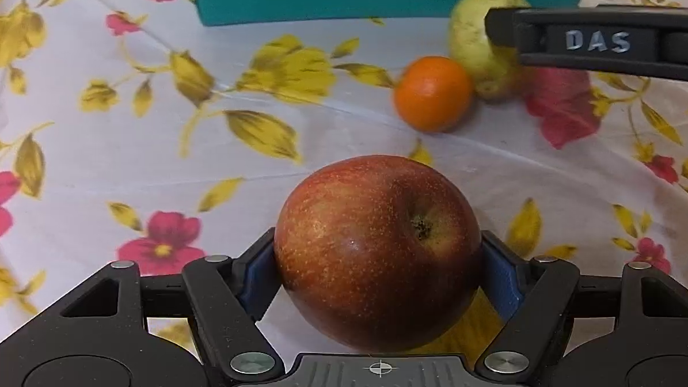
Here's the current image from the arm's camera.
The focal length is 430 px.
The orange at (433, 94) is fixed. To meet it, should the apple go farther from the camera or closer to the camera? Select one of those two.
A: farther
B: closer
A: farther
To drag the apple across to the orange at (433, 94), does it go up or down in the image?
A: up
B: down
A: up
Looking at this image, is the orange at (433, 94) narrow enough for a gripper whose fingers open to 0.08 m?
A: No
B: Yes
B: Yes
